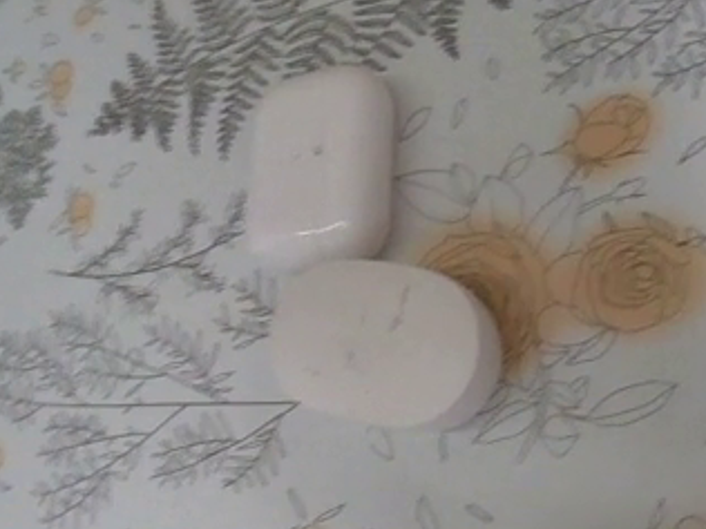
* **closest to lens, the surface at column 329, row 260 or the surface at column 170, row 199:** the surface at column 329, row 260
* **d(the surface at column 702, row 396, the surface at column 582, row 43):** 99 millimetres
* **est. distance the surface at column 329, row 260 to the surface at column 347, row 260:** 14 millimetres
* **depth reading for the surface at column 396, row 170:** 253 millimetres
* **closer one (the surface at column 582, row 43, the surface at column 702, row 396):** the surface at column 702, row 396
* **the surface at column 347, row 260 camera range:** 225 millimetres
